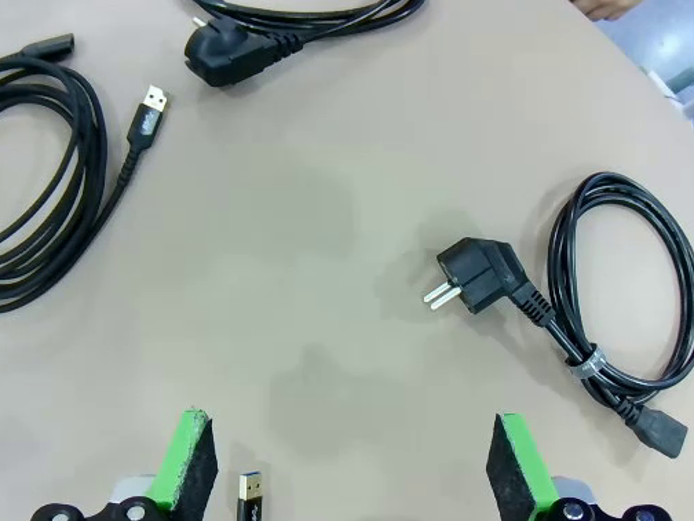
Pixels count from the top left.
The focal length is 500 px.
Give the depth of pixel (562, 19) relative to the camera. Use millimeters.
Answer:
317mm
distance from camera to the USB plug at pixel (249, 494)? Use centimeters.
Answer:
21.6cm
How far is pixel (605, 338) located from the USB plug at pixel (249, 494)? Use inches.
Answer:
8.9in
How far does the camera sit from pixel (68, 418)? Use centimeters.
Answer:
22.0cm
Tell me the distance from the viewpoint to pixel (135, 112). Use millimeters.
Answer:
242mm
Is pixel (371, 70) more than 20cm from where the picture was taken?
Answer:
yep
